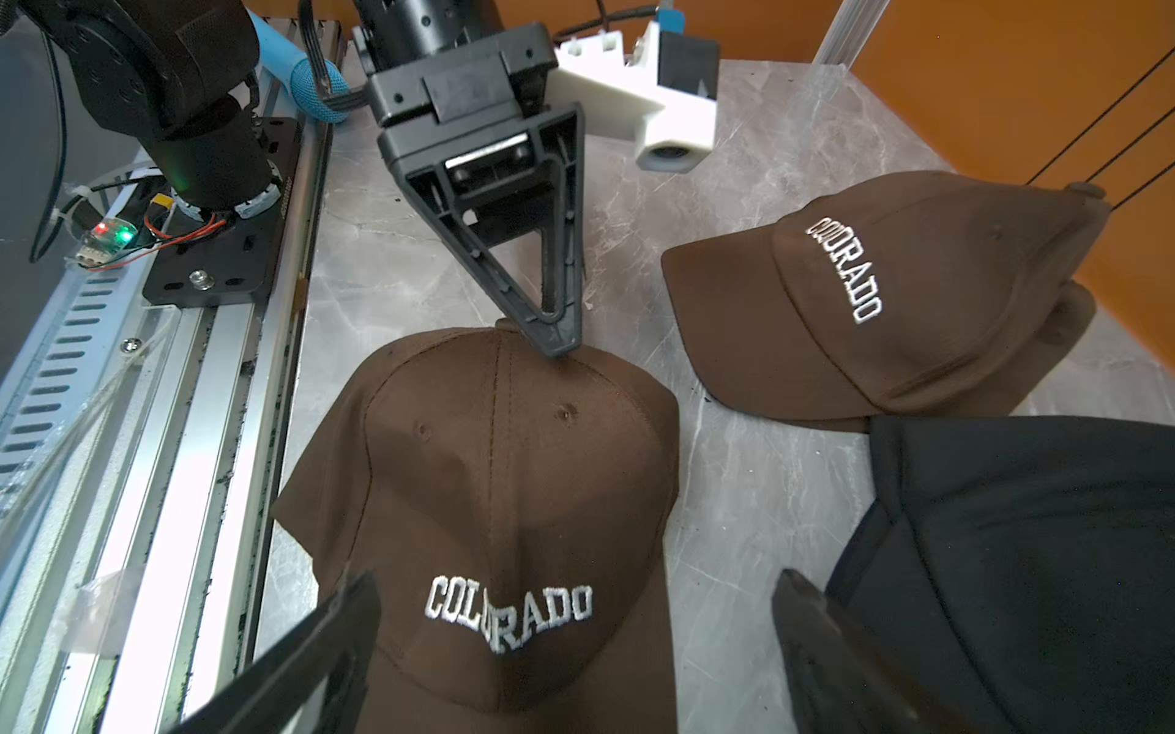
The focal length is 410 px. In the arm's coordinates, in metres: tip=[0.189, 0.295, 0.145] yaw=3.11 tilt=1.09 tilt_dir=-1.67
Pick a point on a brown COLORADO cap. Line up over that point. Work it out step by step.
Brown COLORADO cap: pixel (483, 478)
Where the gripper would land: (548, 625)
Error right in the picture ~ -0.029 m
Error up in the picture ~ 0.041 m
Picture right, in the arm's axes = (cos(yaw), sin(yaw)) = (cos(3.11), sin(3.11)) = (-1.000, 0.032)
Picture up, in the arm's axes = (-sin(yaw), cos(yaw)) = (-0.032, -1.000)
Move = error right * picture right + error up * picture up = -0.029 * (-1.000, 0.032) + 0.041 * (-0.032, -1.000) = (0.028, -0.042) m
New position = tip + move = (0.189, 0.295) + (0.028, -0.042) = (0.217, 0.253) m
Distance to move = sqrt(0.028**2 + (-0.042)**2) = 0.050 m
Lined up before moving (within 0.02 m)? 0.050 >= 0.02, so no
